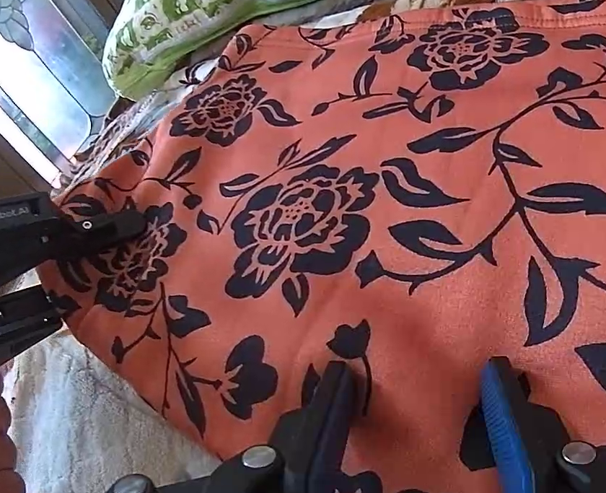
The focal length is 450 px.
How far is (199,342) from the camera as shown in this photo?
166 mm

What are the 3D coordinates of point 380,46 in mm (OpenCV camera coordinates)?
(42, -121, 246)

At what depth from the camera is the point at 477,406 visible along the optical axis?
0.322 ft

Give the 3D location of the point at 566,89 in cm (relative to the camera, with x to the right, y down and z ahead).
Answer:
(10.2, -6.5, 14.6)

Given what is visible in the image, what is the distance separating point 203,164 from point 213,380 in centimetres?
14.9

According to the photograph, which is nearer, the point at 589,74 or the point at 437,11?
the point at 589,74

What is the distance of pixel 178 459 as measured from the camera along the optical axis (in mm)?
167

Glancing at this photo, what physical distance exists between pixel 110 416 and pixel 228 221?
122 millimetres

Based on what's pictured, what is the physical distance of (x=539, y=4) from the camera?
193 mm

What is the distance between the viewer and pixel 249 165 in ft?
0.783

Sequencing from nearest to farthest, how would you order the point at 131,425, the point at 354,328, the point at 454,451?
1. the point at 454,451
2. the point at 354,328
3. the point at 131,425

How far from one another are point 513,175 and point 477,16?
0.139 meters

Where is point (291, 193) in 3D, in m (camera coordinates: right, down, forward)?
(-0.006, -0.024, 0.199)

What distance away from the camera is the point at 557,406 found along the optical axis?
87 millimetres

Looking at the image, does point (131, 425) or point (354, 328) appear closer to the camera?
point (354, 328)

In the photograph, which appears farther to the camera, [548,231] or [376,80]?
[376,80]

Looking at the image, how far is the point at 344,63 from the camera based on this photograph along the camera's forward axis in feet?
0.847

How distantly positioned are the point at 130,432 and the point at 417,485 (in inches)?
6.01

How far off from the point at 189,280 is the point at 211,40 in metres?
0.397

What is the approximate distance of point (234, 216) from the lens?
213 millimetres

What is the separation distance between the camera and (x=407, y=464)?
10.0cm

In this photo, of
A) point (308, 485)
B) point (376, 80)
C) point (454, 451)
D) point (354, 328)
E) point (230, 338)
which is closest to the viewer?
point (308, 485)

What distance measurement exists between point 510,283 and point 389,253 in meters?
0.043
